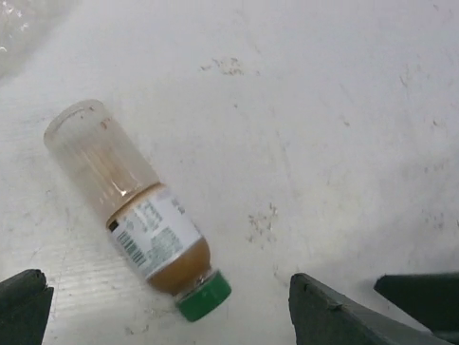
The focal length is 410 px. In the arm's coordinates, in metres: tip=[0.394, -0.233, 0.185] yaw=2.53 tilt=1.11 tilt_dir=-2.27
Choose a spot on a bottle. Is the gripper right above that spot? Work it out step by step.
Bottle: at (158, 239)
Going straight down, the gripper lands at: (135, 302)
Error right in the picture ≈ 0.010 m
Error up in the picture ≈ 0.039 m
Picture right, in the arm's axes = (cos(yaw), sin(yaw)) = (cos(2.53), sin(2.53)) = (-0.819, 0.574)
Picture up, in the arm's axes = (-sin(yaw), cos(yaw)) = (-0.574, -0.819)
Move = error right · picture right + error up · picture up = 0.010 · (-0.819, 0.574) + 0.039 · (-0.574, -0.819) = (-0.031, -0.026) m
Goal = tip + move = (0.394, -0.233) + (-0.031, -0.026) = (0.363, -0.259) m
Distance to move = √((-0.031)² + (-0.026)²) = 0.040 m
Lined up (within 0.02 m)? 0.040 ≥ 0.02, so no
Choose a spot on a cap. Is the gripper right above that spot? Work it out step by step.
Cap: at (207, 297)
Going straight down, the gripper lands at: (135, 302)
Error right in the picture ≈ 0.046 m
Error up in the picture ≈ 0.003 m
Picture right, in the arm's axes = (cos(yaw), sin(yaw)) = (cos(2.53), sin(2.53)) = (-0.819, 0.574)
Picture up, in the arm's axes = (-sin(yaw), cos(yaw)) = (-0.574, -0.819)
Move = error right · picture right + error up · picture up = 0.046 · (-0.819, 0.574) + 0.003 · (-0.574, -0.819) = (-0.039, 0.024) m
Goal = tip + move = (0.394, -0.233) + (-0.039, 0.024) = (0.355, -0.209) m
Distance to move = √((-0.039)² + 0.024²) = 0.046 m
Lined up (within 0.02 m)? 0.046 ≥ 0.02, so no
